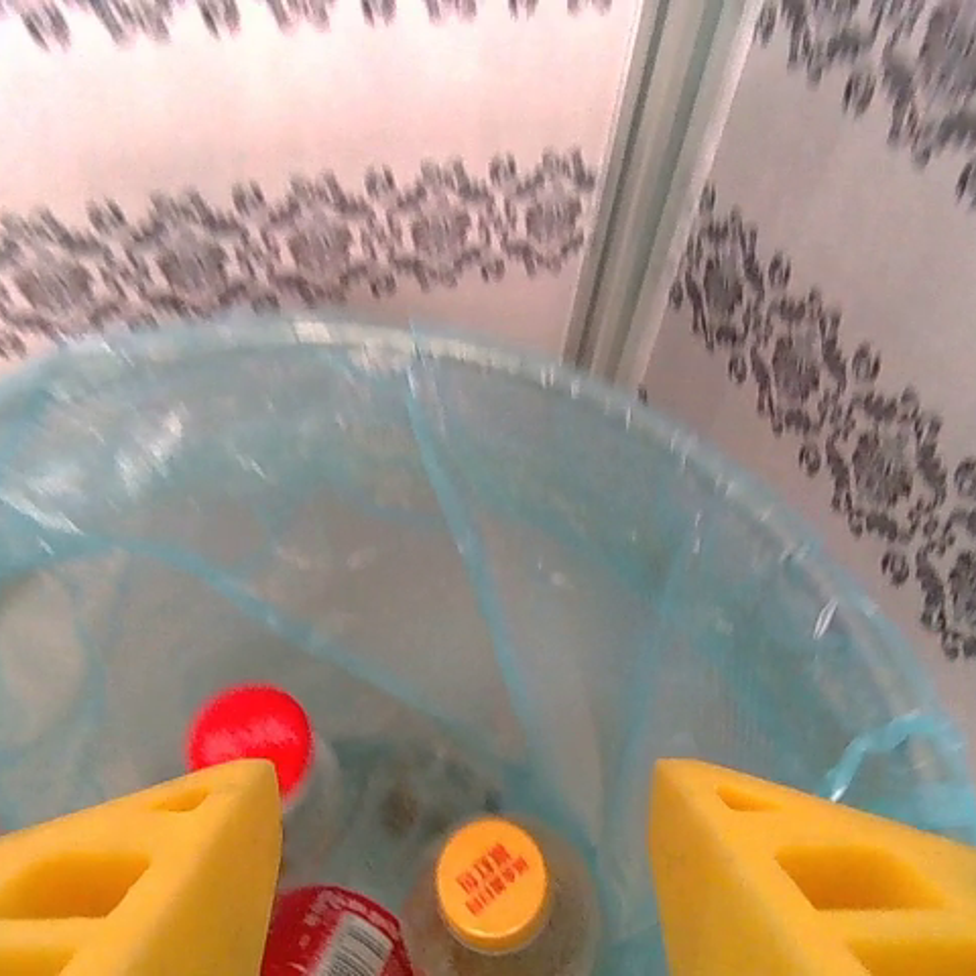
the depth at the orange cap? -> About 20.7 cm.
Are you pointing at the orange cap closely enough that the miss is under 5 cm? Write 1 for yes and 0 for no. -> 0
